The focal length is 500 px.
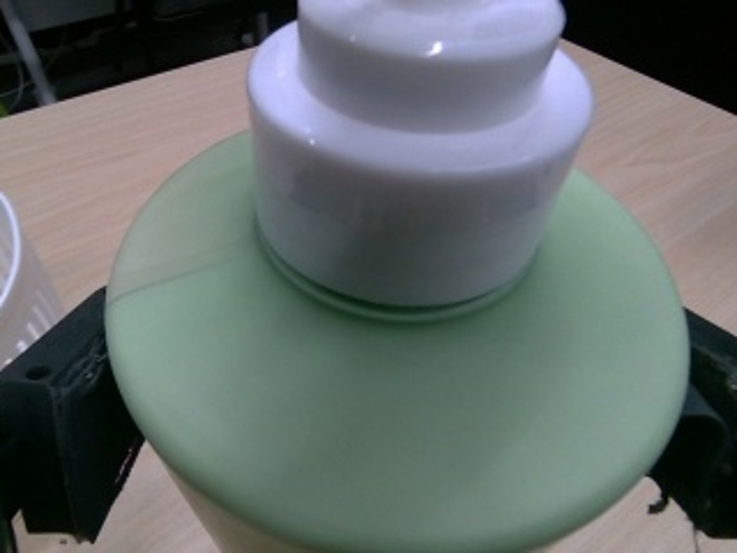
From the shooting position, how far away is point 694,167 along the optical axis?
0.410 meters

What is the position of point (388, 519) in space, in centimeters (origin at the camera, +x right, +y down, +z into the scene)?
(0.2, 2.5, 5.1)

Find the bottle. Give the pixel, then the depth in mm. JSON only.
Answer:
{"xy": [392, 404], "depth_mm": 58}

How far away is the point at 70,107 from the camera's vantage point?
42.0 centimetres

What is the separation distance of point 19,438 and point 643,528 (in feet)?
0.811

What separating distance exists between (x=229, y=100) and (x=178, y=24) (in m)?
0.872

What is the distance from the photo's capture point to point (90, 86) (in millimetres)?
1580

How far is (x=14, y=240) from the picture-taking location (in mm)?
174

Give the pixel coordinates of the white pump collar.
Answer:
(418, 173)

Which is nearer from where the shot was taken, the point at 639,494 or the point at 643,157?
the point at 639,494

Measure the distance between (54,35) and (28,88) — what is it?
22.3cm

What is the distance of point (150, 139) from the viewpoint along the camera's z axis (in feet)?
1.291

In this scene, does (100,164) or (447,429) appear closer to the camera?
(447,429)

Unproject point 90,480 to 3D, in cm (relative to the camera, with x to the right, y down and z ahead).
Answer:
(-3.9, 2.8, 6.7)

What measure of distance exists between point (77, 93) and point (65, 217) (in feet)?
5.044

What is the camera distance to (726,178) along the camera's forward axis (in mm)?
402

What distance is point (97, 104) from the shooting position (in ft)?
1.391

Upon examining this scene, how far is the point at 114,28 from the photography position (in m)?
1.730

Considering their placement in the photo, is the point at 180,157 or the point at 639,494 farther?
the point at 180,157
